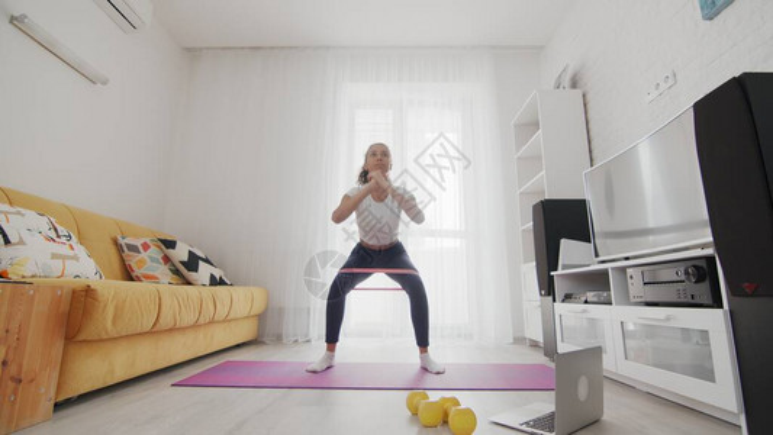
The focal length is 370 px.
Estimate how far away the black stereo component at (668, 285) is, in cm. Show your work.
Opposite edges: (627, 290), (719, 281)
True size: about 31.4 cm
Size in pixels = sqrt((719 - 627)^2 + (290 - 281)^2) = 92 px
Depth = focal length * true size / size in pixels = 370 * 31.4 / 92 = 126.3 cm
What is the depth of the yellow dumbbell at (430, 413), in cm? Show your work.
Opposite edges: (430, 400), (430, 427)
True size: about 7.9 cm
Size in pixels = 427 - 400 = 27 px
Depth = focal length * true size / size in pixels = 370 * 7.9 / 27 = 108.3 cm
